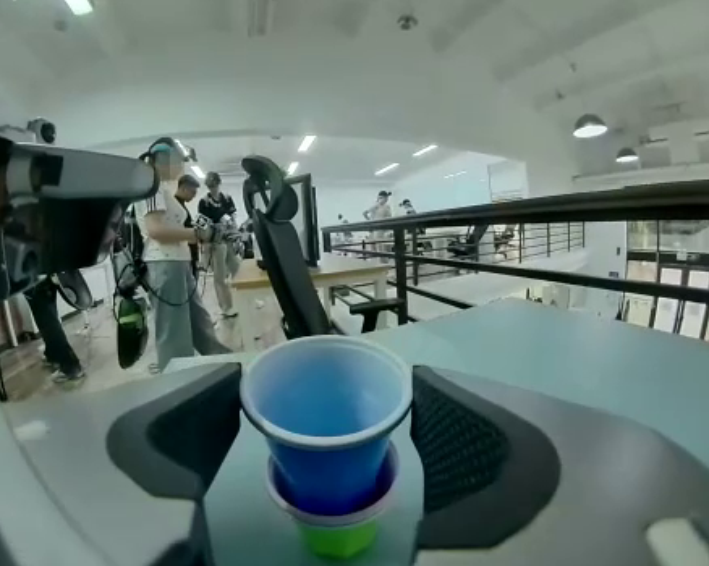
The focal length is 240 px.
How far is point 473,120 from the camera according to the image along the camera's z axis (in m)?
3.28

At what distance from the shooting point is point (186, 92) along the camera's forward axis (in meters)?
1.82

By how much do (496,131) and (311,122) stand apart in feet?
10.62

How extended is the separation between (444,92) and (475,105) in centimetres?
66.8

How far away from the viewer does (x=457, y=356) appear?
1.261ft

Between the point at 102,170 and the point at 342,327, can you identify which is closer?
the point at 102,170

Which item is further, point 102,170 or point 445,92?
point 445,92

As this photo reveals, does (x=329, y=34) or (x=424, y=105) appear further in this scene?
(x=424, y=105)

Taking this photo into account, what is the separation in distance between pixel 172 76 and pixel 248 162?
2838mm

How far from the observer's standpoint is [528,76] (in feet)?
9.49

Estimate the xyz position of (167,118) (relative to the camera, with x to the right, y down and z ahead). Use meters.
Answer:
(-1.996, -1.739, 1.827)

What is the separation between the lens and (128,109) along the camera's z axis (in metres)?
1.60

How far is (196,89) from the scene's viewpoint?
1.85 meters

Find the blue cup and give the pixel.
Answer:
(329, 419)

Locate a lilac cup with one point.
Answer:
(332, 510)

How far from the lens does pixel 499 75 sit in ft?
9.87

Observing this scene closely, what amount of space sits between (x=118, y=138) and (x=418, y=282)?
4.33 meters

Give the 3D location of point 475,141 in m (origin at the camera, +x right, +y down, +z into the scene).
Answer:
(2.007, -2.211, 3.406)

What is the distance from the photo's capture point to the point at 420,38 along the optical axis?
237.6 centimetres
